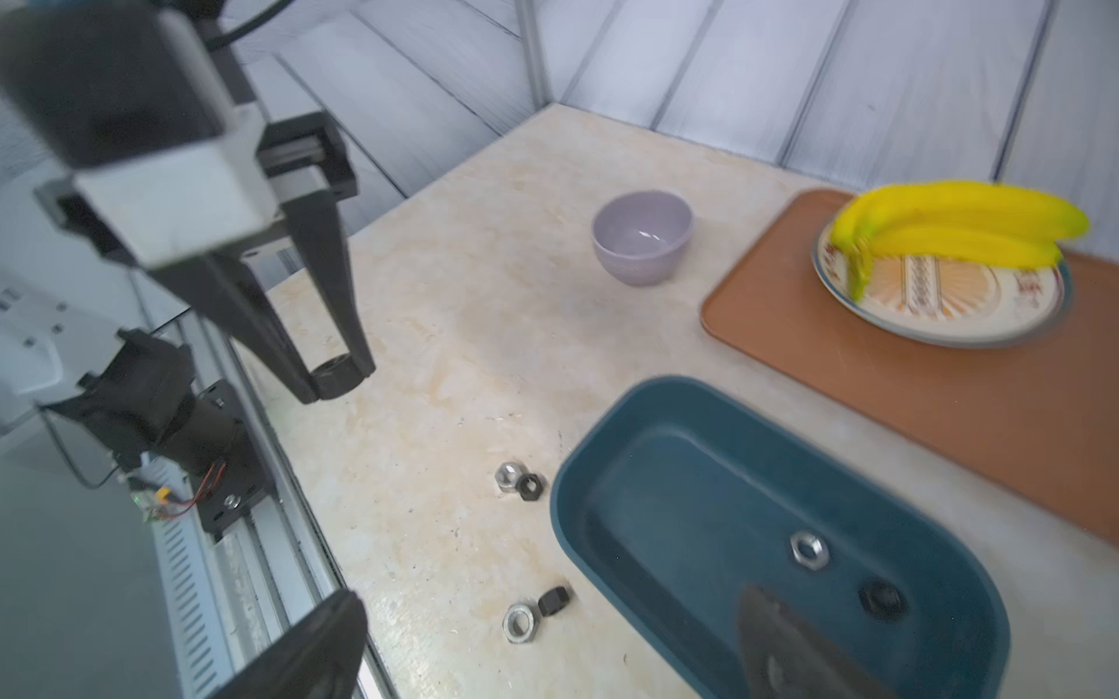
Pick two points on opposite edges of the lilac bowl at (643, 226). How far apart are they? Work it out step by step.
Physical size ~ 11.3 cm
Edge pixels: (643, 191), (643, 285)
Size in the image = 285 - 191 = 94 px
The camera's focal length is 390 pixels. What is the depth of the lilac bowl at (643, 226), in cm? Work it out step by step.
Distance from the camera = focal length * physical size / size in the image = 390 * 11.3 / 94 = 46.9 cm
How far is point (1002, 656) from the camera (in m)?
0.195
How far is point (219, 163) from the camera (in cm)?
9.3
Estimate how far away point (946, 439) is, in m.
0.306
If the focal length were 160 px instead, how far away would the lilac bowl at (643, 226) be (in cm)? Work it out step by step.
Distance from the camera = focal length * physical size / size in the image = 160 * 11.3 / 94 = 19.2 cm
